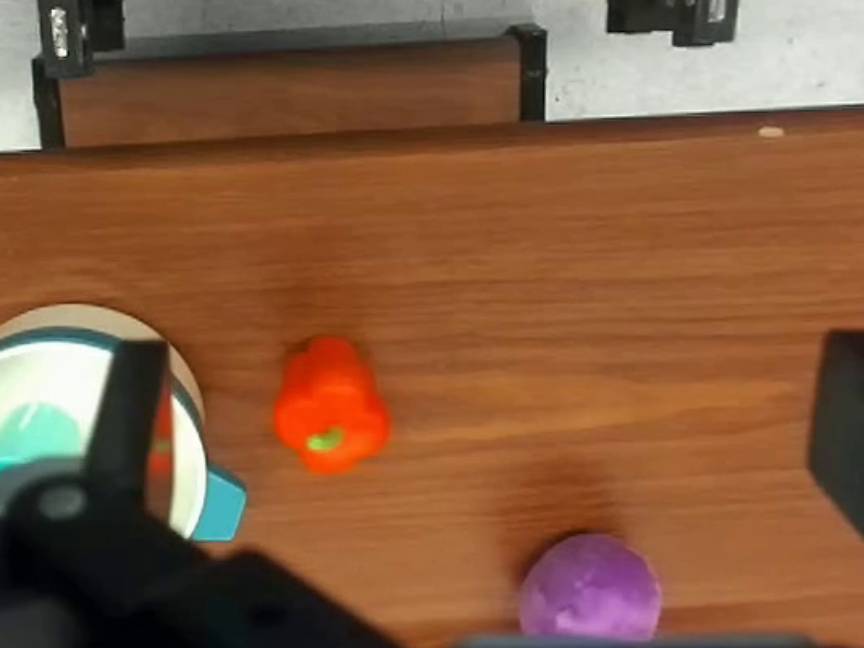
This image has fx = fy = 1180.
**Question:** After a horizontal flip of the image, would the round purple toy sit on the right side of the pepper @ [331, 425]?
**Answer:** No

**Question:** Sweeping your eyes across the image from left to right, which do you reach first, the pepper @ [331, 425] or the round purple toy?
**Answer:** The pepper

